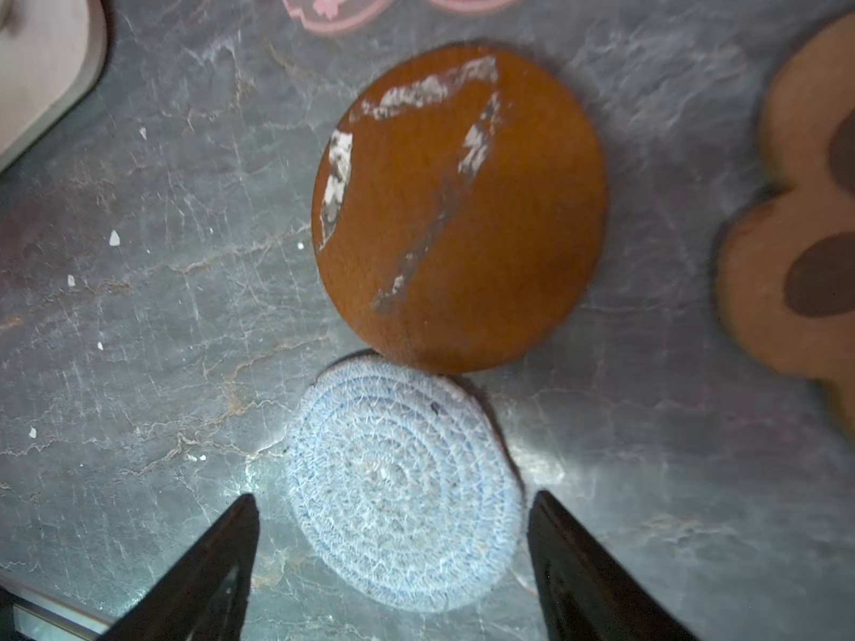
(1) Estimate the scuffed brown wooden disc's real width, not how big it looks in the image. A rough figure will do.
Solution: 11 centimetres
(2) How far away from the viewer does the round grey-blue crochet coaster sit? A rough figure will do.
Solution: 16 centimetres
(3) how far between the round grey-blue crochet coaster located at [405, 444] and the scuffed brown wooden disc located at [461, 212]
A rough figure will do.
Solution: 9 centimetres
